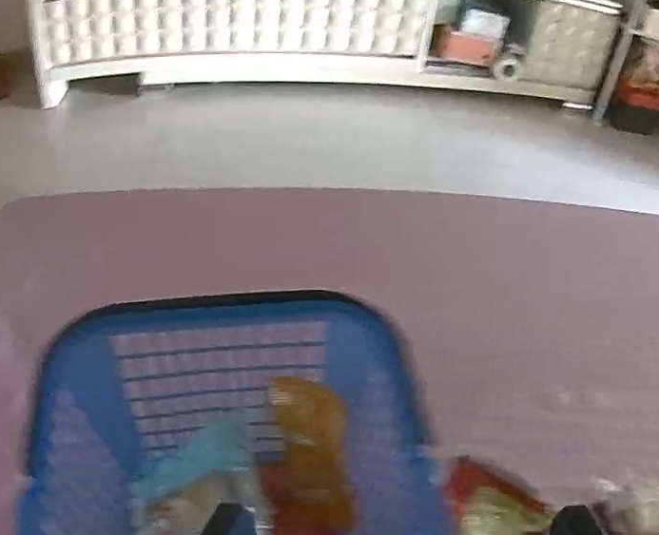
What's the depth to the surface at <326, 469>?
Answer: Approx. 0.303 m
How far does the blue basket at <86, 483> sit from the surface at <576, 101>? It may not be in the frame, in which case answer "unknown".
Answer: Approx. 1.769 m
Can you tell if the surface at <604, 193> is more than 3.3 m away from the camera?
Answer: No
